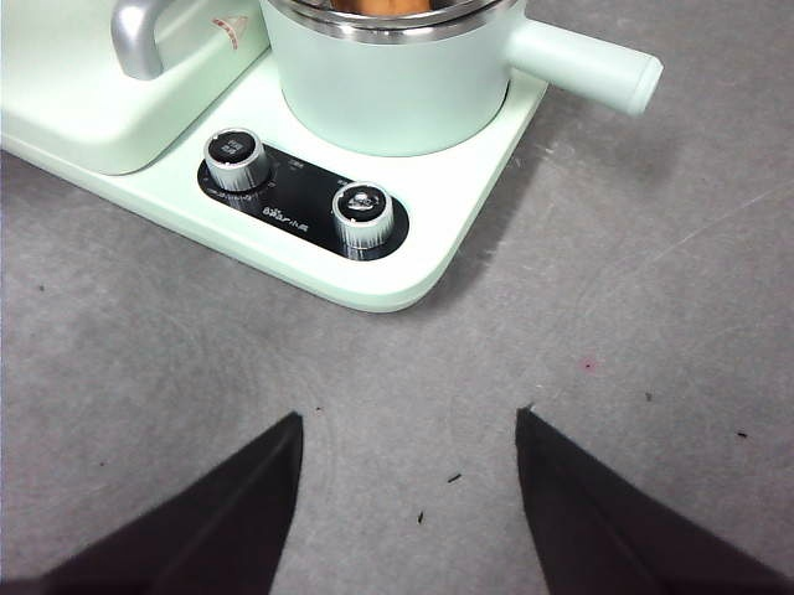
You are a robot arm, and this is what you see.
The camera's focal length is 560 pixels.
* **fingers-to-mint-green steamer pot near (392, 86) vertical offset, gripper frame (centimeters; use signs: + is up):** 6.8
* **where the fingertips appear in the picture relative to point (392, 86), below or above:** below
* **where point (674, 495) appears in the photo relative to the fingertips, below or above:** below
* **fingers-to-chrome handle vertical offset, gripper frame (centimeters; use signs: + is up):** 10.1
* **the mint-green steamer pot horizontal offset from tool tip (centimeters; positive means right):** -0.8
